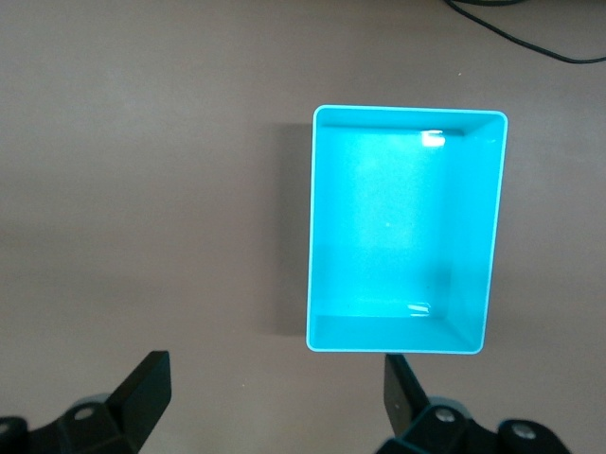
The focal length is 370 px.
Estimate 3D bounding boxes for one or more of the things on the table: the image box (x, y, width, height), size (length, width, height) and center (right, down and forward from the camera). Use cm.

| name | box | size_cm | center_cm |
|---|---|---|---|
| blue plastic bin | [307, 106, 201, 248] | [31.6, 23.3, 9.2] | [12.7, 0.5, 50.9] |

